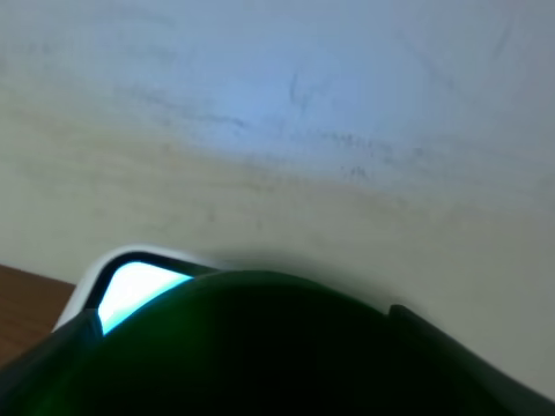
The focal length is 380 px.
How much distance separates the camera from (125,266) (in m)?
0.157

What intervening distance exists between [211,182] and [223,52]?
69 mm

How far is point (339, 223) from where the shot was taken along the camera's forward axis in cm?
21.6

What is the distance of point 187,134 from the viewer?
0.197 m

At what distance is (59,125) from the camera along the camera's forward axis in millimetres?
199

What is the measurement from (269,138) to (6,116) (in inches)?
5.97

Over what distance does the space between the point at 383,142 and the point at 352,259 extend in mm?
72

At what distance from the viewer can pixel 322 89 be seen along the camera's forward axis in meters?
0.183

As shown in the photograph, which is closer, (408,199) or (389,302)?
(408,199)

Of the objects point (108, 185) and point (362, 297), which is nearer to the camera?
point (108, 185)

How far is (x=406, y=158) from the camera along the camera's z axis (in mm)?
197

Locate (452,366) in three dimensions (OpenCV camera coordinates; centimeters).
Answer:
(3.0, 2.8, 6.8)

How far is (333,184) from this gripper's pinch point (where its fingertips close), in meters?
0.127

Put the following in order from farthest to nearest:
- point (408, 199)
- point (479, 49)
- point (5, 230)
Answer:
1. point (5, 230)
2. point (408, 199)
3. point (479, 49)

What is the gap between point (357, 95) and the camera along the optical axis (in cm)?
18.3

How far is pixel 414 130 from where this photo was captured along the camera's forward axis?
19.0 centimetres

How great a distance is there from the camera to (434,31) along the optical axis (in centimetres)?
17.0

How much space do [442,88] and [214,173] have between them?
0.392 feet

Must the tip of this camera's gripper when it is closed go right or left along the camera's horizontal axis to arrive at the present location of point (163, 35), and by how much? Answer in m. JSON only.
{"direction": "left", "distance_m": 0.045}

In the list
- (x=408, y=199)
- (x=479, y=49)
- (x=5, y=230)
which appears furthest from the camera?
(x=5, y=230)

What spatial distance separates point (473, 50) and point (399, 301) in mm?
142

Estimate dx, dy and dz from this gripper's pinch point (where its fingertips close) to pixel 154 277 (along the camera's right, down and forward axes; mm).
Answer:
(-43, -4, 63)

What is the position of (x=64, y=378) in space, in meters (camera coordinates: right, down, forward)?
(-0.040, 0.032, 0.067)

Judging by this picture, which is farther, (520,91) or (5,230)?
(5,230)

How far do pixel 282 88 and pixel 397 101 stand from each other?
5.5cm

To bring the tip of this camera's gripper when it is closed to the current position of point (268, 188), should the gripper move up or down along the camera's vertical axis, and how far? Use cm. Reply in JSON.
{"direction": "up", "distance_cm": 4.5}

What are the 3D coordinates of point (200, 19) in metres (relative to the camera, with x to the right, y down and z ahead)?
(-0.036, -0.088, 0.171)
